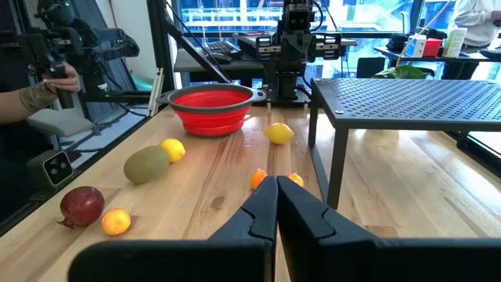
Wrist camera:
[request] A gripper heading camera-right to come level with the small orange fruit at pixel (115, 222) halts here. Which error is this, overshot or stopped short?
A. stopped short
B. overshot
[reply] B
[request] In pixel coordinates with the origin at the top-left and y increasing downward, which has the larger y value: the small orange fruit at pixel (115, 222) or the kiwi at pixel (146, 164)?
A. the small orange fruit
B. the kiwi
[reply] A
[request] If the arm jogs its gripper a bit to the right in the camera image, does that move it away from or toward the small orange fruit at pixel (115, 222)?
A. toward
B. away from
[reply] B
